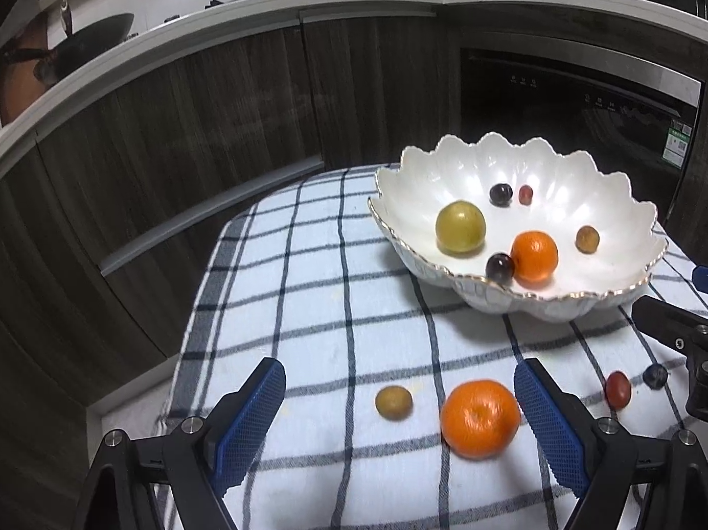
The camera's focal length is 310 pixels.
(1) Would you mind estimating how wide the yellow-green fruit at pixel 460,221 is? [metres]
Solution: 0.046m
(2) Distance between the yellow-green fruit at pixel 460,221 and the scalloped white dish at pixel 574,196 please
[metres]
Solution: Roughly 0.176m in a straight line.
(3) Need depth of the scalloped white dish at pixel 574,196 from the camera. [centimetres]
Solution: 33.1cm or so.
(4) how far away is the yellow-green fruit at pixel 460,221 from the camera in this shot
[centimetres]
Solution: 27.4cm, roughly.
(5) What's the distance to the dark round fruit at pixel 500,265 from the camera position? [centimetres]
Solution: Close to 24.8cm.
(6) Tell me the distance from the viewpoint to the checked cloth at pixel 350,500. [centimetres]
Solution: It's roughly 14.7cm from the lens.
